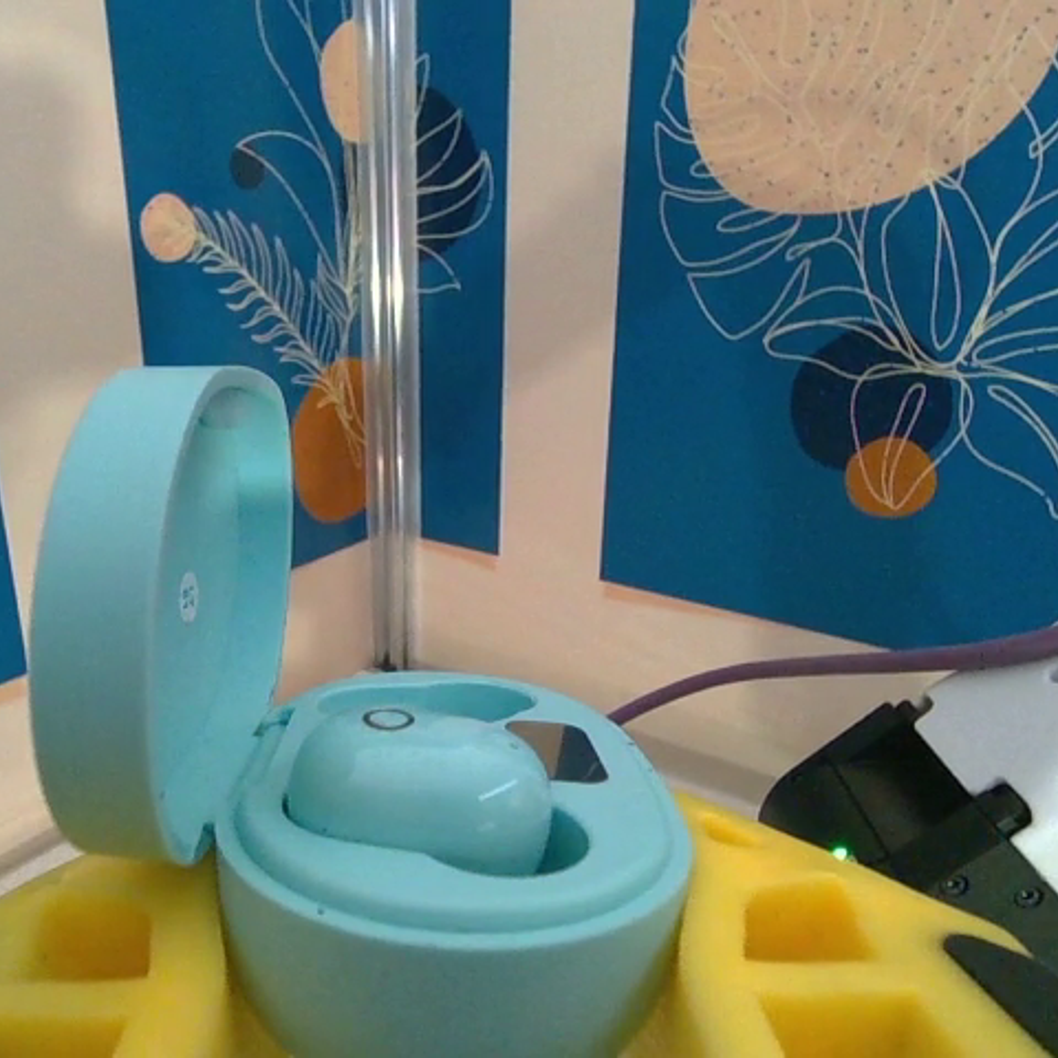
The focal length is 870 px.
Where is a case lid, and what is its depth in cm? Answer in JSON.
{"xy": [120, 563], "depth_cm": 5.2}
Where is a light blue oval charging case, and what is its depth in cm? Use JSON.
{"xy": [369, 948], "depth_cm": 5.5}
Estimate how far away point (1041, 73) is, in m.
0.53
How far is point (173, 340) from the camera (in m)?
0.68
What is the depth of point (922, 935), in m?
0.06
